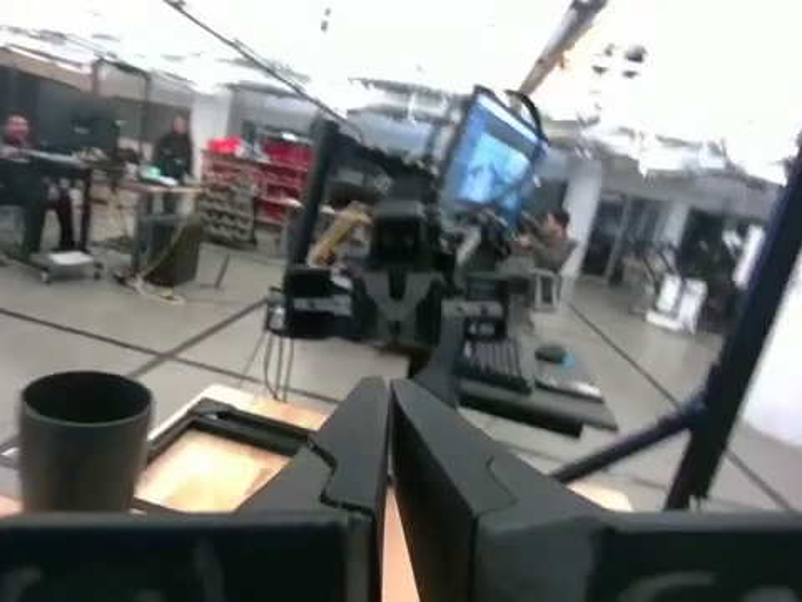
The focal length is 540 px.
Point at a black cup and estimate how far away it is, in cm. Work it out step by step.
Position in the image: (87, 408)
Edge pixels: (20, 441), (146, 441)
Size in pixels = 146 - 20 = 126 px
Real size ~ 7.0 cm
Distance from the camera = focal length * real size / size in pixels = 540 * 7.0 / 126 = 30.0 cm
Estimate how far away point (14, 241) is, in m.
3.845
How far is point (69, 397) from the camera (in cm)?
30.8
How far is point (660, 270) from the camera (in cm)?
410.8
